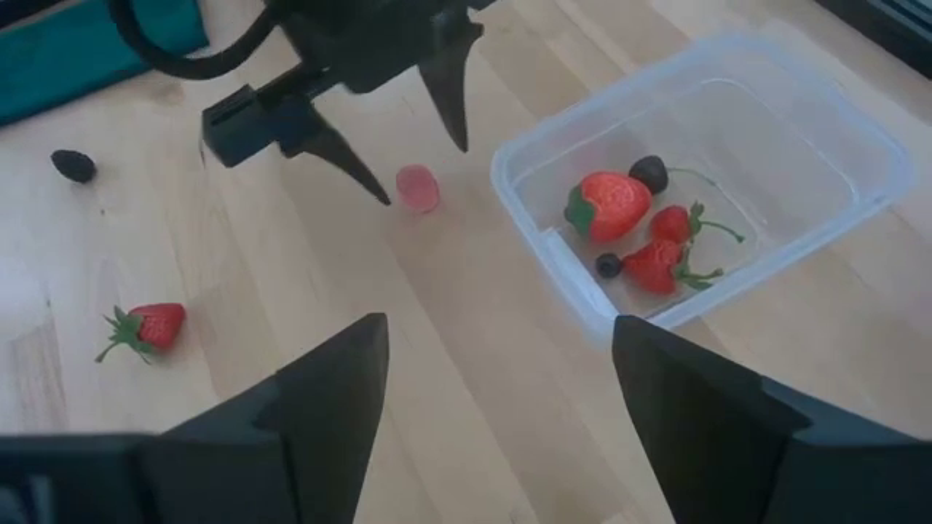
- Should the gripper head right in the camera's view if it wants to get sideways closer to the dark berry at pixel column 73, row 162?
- no
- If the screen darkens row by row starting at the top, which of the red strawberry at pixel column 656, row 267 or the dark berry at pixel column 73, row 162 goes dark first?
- the dark berry
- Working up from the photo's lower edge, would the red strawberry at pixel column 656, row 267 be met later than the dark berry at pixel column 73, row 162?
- no
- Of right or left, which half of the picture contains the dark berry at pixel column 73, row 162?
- left
